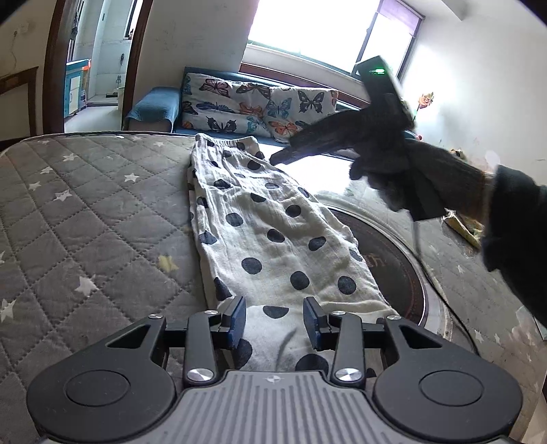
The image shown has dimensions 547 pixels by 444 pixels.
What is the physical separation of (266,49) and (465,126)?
1980mm

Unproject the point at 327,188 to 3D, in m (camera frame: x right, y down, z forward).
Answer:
(0.091, -0.092, 0.427)

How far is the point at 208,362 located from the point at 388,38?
3366 mm

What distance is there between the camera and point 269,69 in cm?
172.2

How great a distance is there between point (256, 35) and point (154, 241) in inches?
102.21

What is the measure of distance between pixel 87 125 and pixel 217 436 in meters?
2.886

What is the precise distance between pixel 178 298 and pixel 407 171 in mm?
226

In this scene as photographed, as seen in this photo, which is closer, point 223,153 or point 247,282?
point 247,282

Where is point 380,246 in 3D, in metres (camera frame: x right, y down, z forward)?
(0.150, 0.006, 0.340)

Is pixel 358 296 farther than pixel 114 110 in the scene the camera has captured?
No

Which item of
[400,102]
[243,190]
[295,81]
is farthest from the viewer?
[295,81]

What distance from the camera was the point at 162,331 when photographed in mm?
85

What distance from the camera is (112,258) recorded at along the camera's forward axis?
0.192 metres

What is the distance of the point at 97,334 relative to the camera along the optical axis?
0.456 ft

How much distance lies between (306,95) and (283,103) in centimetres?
19.4

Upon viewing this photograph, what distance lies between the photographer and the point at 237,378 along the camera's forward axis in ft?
0.197

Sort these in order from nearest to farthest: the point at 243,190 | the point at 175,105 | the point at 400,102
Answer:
1. the point at 400,102
2. the point at 243,190
3. the point at 175,105

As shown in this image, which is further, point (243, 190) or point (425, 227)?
point (425, 227)

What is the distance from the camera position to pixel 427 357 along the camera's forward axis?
0.061 m

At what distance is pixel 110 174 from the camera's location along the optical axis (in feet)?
0.923

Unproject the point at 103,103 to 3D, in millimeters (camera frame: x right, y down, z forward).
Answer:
(-2263, -1830, 2418)

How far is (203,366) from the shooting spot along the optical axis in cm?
6.5

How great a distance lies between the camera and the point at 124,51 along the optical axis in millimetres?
2321
